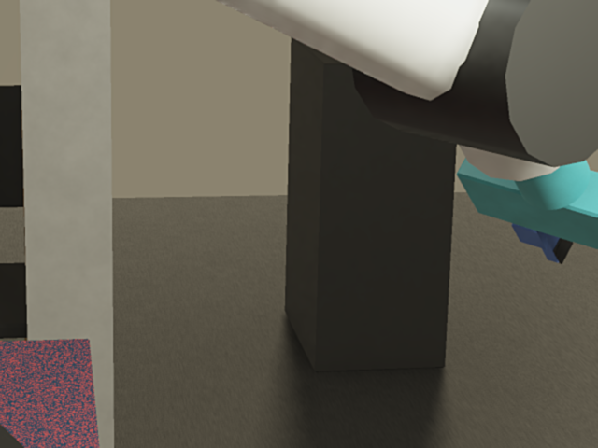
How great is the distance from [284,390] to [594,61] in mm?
3042

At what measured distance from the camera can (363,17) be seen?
73.9 cm

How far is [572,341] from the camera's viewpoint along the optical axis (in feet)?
13.82

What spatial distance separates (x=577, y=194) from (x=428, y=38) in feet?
0.68

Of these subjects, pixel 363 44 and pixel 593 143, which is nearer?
pixel 363 44

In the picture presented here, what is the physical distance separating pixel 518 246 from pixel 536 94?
174.58 inches

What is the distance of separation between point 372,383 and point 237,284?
36.12 inches

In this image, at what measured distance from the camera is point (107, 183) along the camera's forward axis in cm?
273.0

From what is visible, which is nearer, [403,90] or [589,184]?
[403,90]

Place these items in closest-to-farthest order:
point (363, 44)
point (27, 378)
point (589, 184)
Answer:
point (363, 44)
point (589, 184)
point (27, 378)

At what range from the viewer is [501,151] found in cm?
80.8

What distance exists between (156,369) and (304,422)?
0.52 metres

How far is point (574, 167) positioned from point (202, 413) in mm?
2797

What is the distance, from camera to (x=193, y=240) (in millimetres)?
5136

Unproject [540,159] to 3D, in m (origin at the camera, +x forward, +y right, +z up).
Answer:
(0.784, 0.128, 0.034)

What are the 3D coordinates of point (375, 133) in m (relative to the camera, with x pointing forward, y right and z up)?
(3.774, 0.193, 0.229)

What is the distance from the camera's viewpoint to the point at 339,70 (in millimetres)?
3716

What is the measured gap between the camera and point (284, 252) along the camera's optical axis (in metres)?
5.02

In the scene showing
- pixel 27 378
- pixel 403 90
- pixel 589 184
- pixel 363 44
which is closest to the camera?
pixel 363 44

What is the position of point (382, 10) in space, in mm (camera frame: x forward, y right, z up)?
(739, 42, 106)

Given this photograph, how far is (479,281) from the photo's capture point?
186.99 inches

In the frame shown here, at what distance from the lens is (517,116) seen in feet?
2.51
